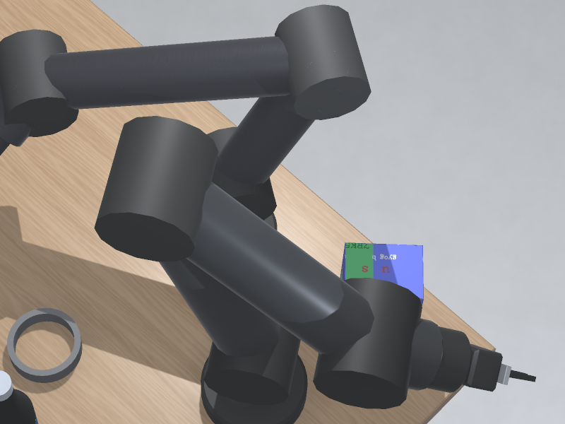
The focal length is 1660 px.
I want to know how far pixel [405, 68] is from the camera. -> Around 3.06 metres.
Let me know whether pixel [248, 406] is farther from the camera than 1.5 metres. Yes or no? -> Yes.
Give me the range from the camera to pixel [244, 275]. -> Around 1.67 metres.
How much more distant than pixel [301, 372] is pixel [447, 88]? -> Around 0.99 metres.
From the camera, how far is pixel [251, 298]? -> Around 1.70 metres.
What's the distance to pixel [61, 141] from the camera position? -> Around 2.23 metres.
